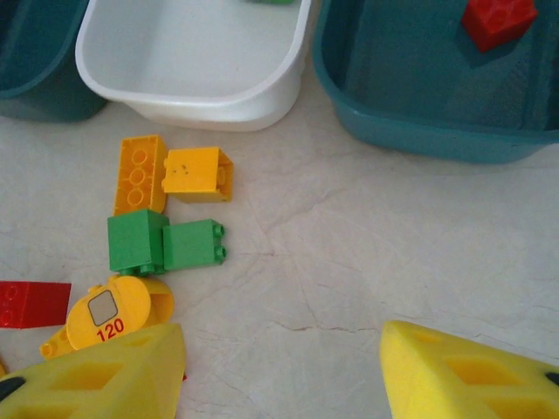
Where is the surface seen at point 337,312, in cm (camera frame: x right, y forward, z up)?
(4.1, 22.4, -6.6)

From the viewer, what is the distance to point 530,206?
0.216m

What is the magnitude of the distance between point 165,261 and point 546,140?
232mm

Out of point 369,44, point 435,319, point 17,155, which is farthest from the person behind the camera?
point 17,155

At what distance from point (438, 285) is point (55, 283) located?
0.273 meters

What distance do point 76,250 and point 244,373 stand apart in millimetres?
167

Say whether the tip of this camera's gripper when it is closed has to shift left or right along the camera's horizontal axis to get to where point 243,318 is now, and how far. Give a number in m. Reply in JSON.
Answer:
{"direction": "left", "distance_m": 0.024}

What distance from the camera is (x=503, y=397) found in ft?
0.186

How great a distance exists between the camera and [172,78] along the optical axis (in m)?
0.293

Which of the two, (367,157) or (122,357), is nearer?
(122,357)

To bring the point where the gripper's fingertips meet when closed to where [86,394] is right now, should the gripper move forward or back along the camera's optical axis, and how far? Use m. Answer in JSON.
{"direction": "back", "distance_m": 0.034}

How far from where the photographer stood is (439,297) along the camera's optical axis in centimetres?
21.4

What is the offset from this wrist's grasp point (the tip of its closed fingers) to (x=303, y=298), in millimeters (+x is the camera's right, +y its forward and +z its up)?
(17, 138, -24)

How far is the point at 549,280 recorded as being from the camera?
20.4 centimetres

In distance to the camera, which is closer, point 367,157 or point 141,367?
point 141,367

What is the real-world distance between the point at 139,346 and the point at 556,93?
0.278 metres

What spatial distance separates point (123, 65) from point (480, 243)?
0.295 metres

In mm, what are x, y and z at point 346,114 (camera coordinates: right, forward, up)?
(43, 206, 58)

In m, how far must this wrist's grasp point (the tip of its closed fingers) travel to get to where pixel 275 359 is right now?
0.146

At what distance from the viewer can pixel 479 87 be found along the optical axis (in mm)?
239

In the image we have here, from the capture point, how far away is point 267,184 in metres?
0.256

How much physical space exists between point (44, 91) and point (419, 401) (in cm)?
29.4

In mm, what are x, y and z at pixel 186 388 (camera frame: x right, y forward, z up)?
(-61, 232, -122)

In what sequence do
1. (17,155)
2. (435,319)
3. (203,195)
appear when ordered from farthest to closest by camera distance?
(17,155) > (203,195) > (435,319)

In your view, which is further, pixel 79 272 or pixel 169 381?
pixel 79 272

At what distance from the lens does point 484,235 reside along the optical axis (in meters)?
0.217

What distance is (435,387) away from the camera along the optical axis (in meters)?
0.062
